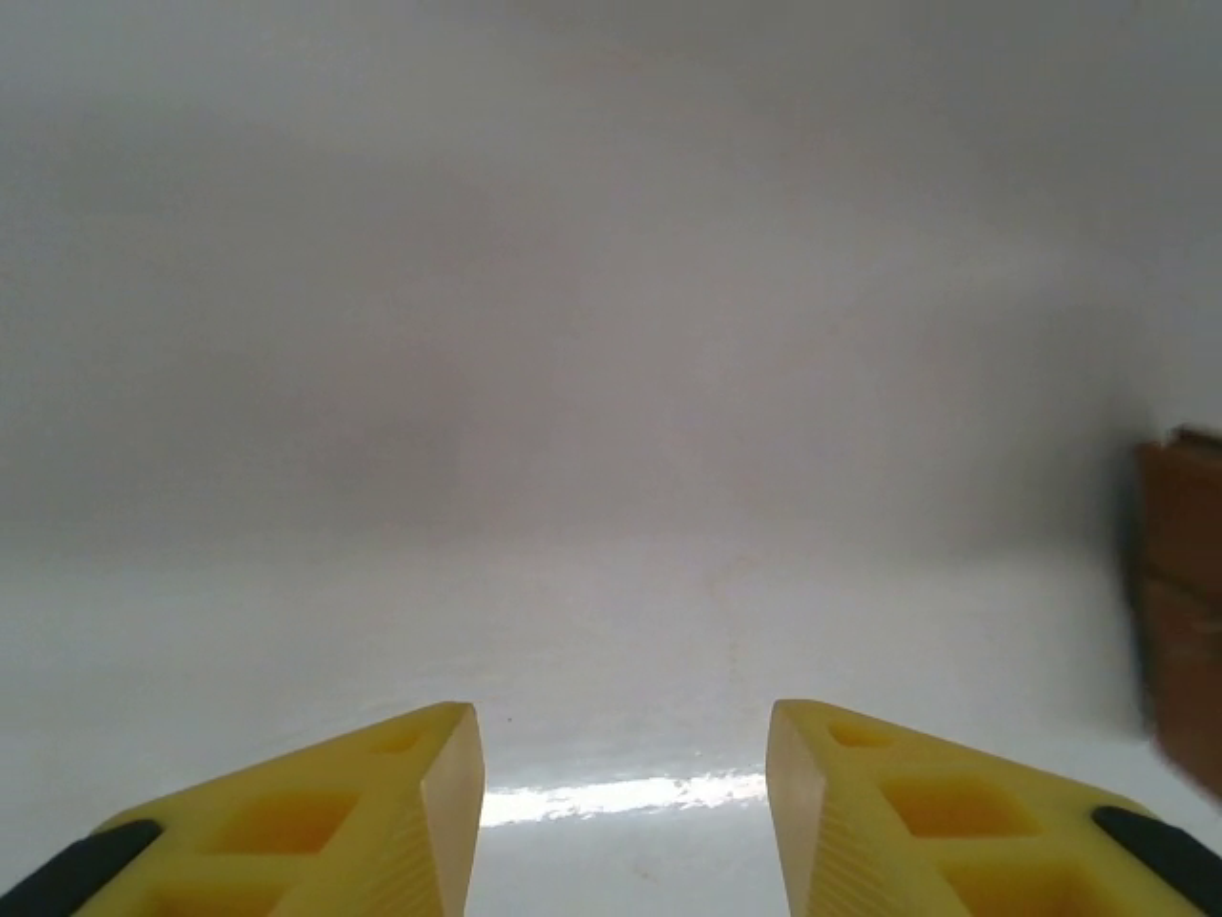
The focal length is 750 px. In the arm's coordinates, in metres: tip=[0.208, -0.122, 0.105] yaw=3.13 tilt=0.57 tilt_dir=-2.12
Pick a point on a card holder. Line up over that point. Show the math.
Card holder: at (1184, 602)
Where the gripper would land: (503, 615)
Error right in the image ≈ 0.189 m
Error up in the image ≈ -0.005 m
Image right, in the arm's axes = (cos(yaw), sin(yaw)) = (cos(3.13), sin(3.13)) = (-1.000, 0.012)
Image up, in the arm's axes = (-sin(yaw), cos(yaw)) = (-0.012, -1.000)
Move = error right × image right + error up × image up = 0.189 × (-1.000, 0.012) + (-0.005) × (-0.012, -1.000) = (-0.189, 0.007) m
New position = tip + move = (0.208, -0.122) + (-0.189, 0.007) = (0.019, -0.115) m
Distance to move = √((-0.189)² + 0.007²) = 0.189 m
Lined up before moving (within 0.02 m)? 0.189 ≥ 0.02, so no
